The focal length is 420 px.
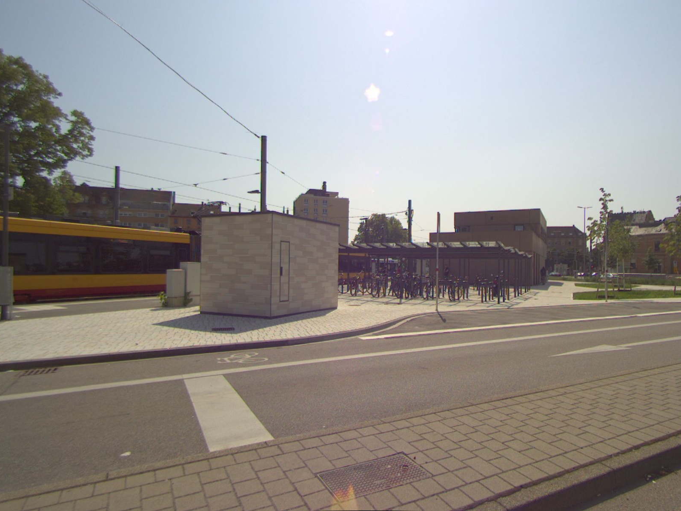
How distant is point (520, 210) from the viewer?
43.4m

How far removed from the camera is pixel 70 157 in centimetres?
4600

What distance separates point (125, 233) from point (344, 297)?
11.0 meters

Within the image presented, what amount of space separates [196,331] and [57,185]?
4946cm

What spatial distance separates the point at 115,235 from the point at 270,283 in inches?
477

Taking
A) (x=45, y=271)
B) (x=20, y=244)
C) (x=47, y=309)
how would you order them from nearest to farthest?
(x=47, y=309) < (x=45, y=271) < (x=20, y=244)

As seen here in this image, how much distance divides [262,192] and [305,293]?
7477mm

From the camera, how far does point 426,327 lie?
9850 millimetres

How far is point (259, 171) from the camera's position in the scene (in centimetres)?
1922

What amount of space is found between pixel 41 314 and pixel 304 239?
7080 millimetres

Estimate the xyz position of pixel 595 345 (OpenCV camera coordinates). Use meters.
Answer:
(4.61, 1.56, 7.28)

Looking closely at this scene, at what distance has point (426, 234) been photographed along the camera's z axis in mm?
38856

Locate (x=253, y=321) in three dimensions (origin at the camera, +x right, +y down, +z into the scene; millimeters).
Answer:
(-2215, 1613, 10836)

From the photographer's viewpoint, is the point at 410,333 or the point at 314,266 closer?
the point at 410,333

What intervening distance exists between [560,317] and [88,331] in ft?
38.7

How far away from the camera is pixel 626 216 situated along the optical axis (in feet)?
100

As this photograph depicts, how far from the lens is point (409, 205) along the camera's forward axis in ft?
119

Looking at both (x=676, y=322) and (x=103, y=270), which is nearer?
(x=676, y=322)

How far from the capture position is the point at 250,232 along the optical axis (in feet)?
39.4

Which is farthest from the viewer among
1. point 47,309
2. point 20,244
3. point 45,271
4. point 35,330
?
point 20,244

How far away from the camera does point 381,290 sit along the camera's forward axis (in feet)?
68.7

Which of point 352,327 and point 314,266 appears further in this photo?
point 314,266

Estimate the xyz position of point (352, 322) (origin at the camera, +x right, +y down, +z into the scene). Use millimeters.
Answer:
(294, 1530, 9932)
